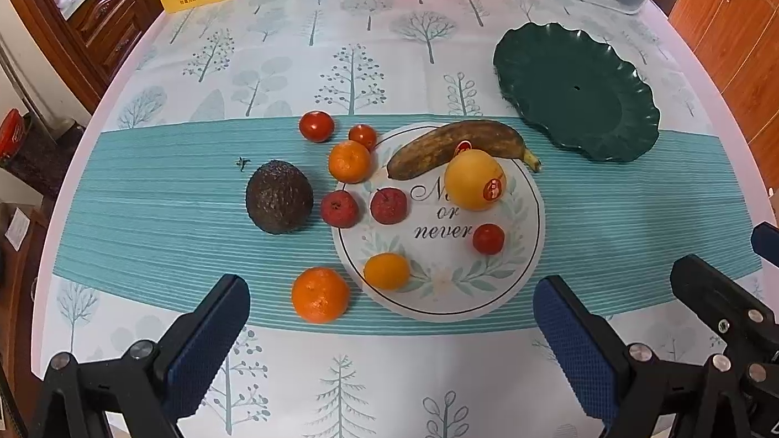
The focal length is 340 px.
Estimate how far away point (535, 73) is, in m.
0.395
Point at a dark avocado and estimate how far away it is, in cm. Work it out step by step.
Position in the image: (278, 196)
Edges: (265, 231), (293, 165)
Span in the image = √((293 − 265)² + (231 − 165)²) = 72 px
Real span ≈ 6.1 cm
Depth = focal length × real span ÷ span in the image = 340 × 6.1 ÷ 72 = 28.8 cm
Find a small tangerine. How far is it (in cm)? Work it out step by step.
Position in the image: (387, 270)
Edges: (363, 271), (411, 271)
Span in the image = 411 − 363 = 48 px
Real span ≈ 3.9 cm
Depth = focal length × real span ÷ span in the image = 340 × 3.9 ÷ 48 = 27.6 cm
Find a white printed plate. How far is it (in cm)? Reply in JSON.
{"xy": [504, 281], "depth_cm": 27.9}
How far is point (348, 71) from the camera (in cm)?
41.1
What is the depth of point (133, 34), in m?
1.176
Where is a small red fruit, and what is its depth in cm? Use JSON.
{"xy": [488, 238], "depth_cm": 27.9}
